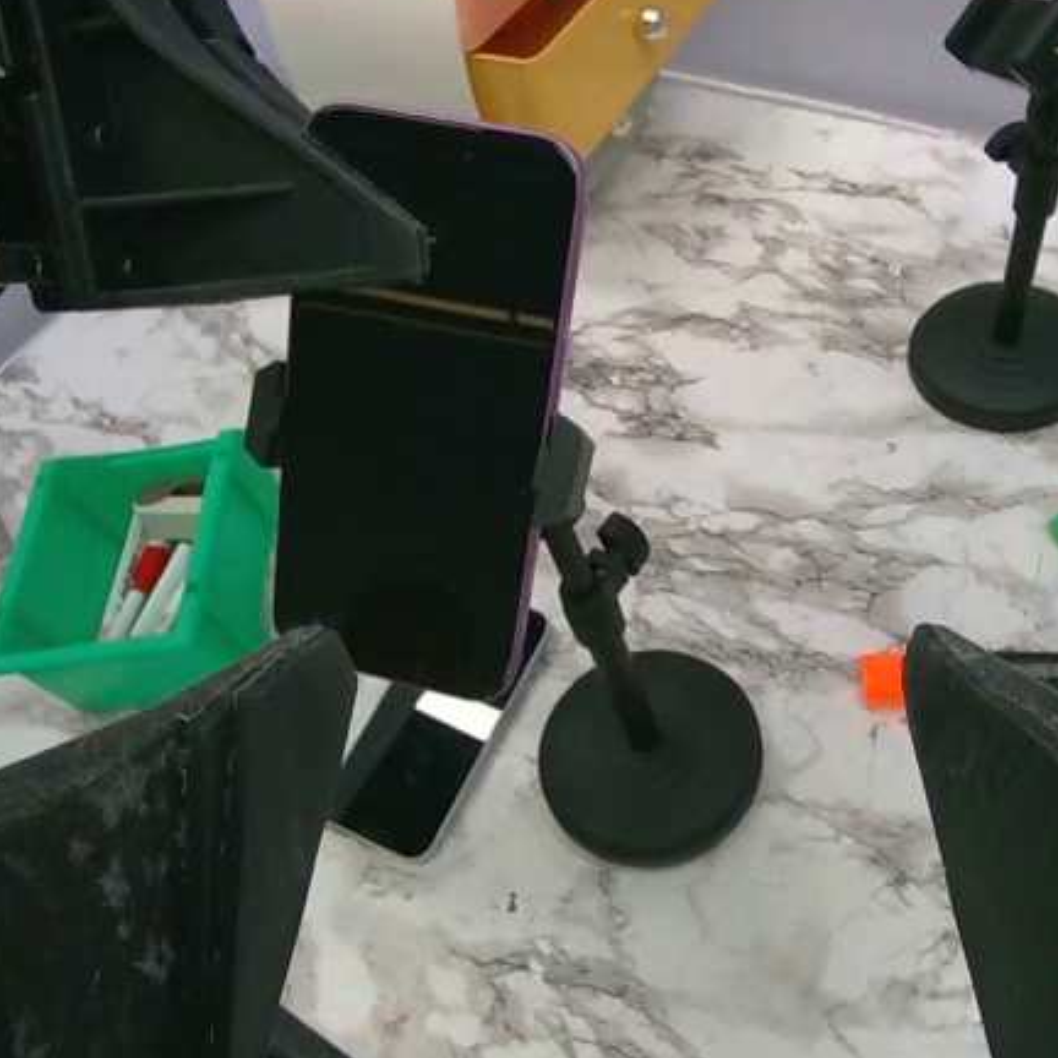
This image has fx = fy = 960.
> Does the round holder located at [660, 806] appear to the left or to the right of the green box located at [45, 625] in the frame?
right
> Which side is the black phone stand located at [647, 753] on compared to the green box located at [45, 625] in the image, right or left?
right
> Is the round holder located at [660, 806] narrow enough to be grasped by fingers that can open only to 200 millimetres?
Yes
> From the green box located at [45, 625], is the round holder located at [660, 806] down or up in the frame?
down
